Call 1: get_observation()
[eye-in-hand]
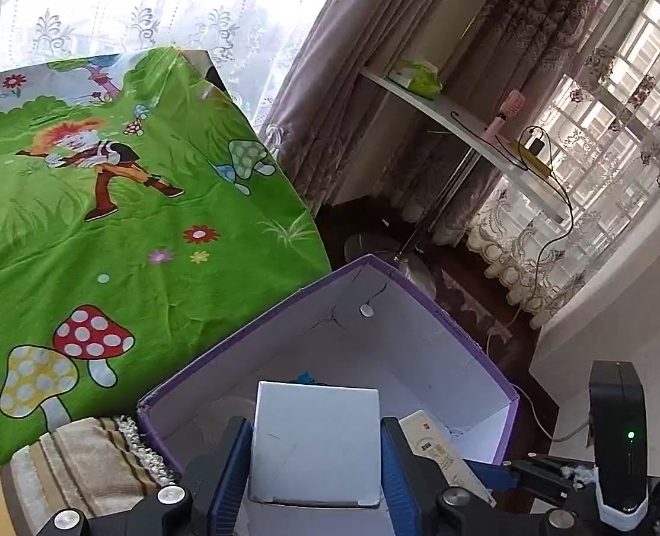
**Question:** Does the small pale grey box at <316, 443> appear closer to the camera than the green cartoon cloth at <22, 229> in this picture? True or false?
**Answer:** true

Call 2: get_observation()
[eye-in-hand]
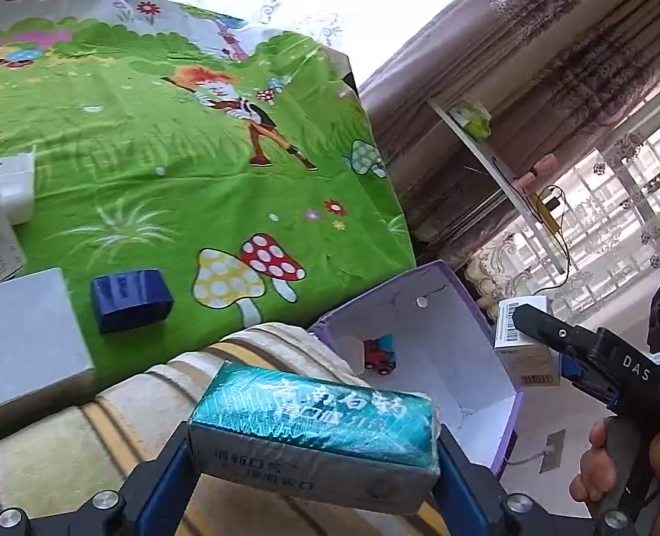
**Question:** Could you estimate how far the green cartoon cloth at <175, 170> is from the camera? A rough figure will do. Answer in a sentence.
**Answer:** By my estimate, the green cartoon cloth at <175, 170> is 0.31 m from the camera.

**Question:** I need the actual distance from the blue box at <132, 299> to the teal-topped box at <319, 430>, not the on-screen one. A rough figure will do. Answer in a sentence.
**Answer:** Taking depth into account, the blue box at <132, 299> and the teal-topped box at <319, 430> are 0.16 m apart.

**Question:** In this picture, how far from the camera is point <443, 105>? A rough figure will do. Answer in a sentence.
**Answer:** Point <443, 105> appears at a camera distance of 1.07 m.

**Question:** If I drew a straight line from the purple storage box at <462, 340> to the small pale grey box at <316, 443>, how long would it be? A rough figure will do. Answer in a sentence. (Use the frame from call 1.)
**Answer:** The distance separating the purple storage box at <462, 340> and the small pale grey box at <316, 443> is roughly 0.32 m.

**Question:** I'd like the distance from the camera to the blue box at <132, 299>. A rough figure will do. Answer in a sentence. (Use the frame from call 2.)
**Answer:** The blue box at <132, 299> appears at a camera distance of 0.19 m.

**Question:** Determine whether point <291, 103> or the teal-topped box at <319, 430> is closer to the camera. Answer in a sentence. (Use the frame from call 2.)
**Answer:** In the depth comparison of point <291, 103> and the teal-topped box at <319, 430>, the closer one is the teal-topped box at <319, 430>.

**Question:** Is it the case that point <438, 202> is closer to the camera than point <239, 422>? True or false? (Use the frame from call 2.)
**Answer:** false

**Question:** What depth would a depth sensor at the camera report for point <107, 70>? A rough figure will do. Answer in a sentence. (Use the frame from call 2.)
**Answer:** The camera is separated from point <107, 70> by 0.35 m.

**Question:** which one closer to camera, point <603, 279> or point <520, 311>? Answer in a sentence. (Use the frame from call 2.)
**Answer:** Looking at point <603, 279> and point <520, 311>, what sits nearer the lens is point <520, 311>.

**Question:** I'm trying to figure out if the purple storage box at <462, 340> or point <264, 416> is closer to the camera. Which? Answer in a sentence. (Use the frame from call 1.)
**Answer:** From the camera's viewpoint, the closer of the purple storage box at <462, 340> and point <264, 416> is point <264, 416>.

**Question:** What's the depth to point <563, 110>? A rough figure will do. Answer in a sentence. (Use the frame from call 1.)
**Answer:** The distance between the lens and point <563, 110> is 1.25 m.

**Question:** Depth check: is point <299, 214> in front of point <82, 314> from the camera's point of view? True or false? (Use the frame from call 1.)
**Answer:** false

